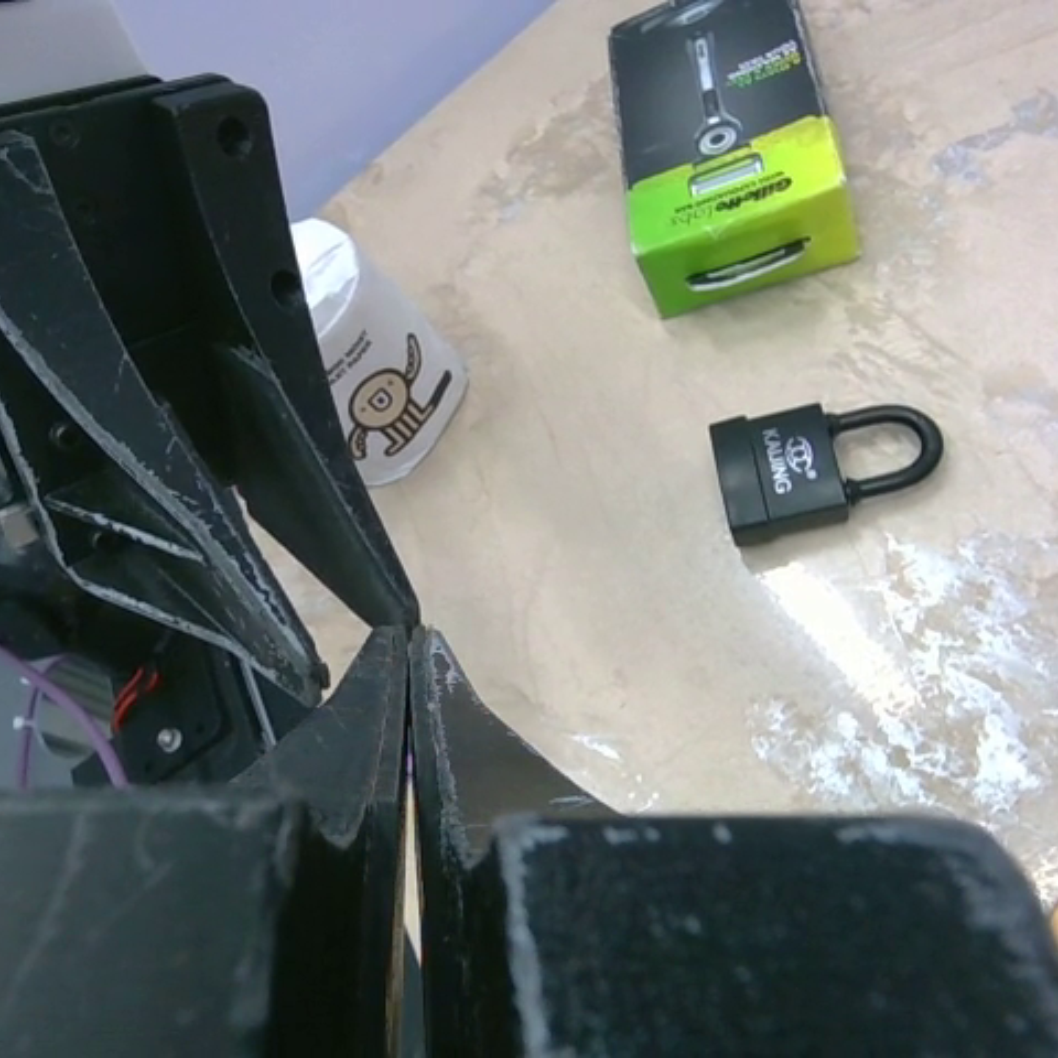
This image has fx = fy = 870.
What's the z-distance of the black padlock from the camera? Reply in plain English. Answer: Close to 36.7 cm.
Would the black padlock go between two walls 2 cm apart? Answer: no
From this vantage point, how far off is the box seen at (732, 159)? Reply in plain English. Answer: Roughly 41.5 cm from the viewpoint.
